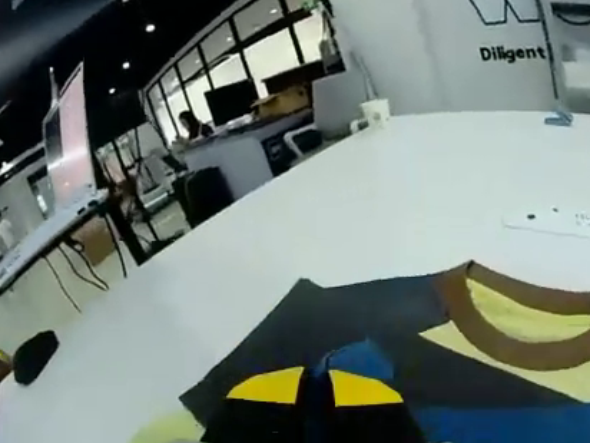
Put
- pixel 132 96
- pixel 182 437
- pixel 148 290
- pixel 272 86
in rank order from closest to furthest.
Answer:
pixel 182 437
pixel 148 290
pixel 132 96
pixel 272 86

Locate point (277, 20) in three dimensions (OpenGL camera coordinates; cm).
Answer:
(-24.9, 254.9, -324.2)

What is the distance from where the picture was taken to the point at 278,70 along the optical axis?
363.8cm

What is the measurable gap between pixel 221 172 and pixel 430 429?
2.463 metres

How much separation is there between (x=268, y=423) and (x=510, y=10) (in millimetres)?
2607

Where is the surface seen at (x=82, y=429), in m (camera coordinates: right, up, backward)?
(-0.189, -0.178, -0.168)

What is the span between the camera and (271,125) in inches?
79.66

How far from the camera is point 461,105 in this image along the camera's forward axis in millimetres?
2064

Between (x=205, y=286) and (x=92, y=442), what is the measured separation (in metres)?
0.212

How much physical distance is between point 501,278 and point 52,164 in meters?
0.863

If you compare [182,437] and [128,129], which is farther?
[128,129]

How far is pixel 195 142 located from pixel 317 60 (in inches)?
63.55

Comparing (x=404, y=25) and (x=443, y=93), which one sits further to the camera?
(x=443, y=93)

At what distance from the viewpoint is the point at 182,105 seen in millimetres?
5377

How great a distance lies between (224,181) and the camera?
245.2 cm

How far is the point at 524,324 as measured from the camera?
141 mm

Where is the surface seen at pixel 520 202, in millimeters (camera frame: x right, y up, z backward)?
(248, 23, -268)

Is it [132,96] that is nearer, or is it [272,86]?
[132,96]

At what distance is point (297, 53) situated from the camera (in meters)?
3.323

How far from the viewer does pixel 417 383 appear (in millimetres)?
143

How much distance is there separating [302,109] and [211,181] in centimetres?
92.5

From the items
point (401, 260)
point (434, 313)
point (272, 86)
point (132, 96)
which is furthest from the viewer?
point (272, 86)

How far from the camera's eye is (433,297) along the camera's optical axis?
0.643ft
